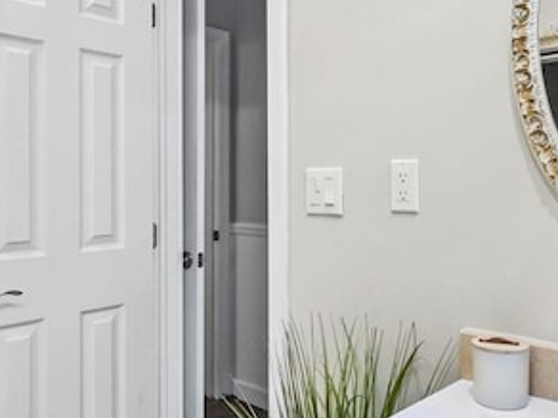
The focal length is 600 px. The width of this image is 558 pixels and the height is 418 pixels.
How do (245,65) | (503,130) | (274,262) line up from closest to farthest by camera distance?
1. (503,130)
2. (274,262)
3. (245,65)

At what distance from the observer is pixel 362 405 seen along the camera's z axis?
53.0 inches

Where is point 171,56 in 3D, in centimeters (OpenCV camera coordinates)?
(-37, -53, 214)

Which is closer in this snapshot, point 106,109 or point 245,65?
point 106,109

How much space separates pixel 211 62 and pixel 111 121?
154 cm

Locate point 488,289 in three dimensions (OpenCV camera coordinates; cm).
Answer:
(43, 16, 119)

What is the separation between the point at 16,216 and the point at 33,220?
0.17 feet

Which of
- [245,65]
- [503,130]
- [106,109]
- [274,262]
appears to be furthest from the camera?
[245,65]

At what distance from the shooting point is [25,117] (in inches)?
69.4

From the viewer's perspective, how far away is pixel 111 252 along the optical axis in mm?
1938

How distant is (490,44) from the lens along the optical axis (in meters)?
1.18

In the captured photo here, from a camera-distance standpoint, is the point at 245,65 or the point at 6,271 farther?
the point at 245,65

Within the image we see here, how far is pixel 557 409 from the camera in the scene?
102 cm

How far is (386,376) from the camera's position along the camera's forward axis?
138 cm

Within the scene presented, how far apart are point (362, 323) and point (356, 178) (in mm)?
351

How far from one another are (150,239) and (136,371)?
43 centimetres

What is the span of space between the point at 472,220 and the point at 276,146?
60 centimetres

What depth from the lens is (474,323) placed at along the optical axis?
121 centimetres

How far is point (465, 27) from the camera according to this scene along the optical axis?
122 centimetres

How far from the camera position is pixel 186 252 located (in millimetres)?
2296

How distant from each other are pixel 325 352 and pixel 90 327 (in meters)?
0.81

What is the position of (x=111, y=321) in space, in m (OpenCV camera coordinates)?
(-0.53, 0.36, 1.94)

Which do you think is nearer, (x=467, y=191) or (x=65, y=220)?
(x=467, y=191)
